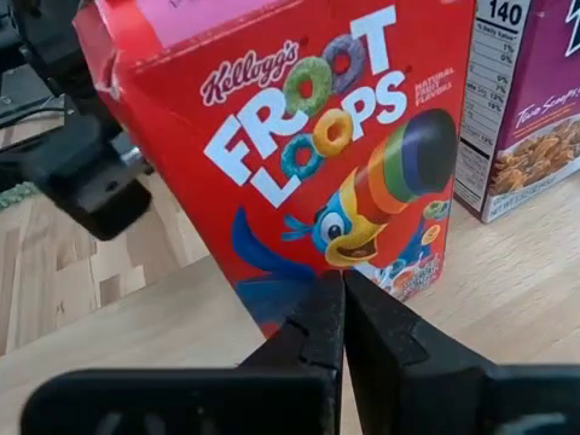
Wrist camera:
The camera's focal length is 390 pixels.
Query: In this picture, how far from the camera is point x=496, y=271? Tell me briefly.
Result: It's 15.4 cm away.
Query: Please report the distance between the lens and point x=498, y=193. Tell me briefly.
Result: Around 15.4 cm.
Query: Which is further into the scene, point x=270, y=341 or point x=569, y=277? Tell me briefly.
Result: The more distant is point x=569, y=277.
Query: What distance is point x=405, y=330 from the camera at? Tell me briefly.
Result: Somewhere near 6.9 cm.
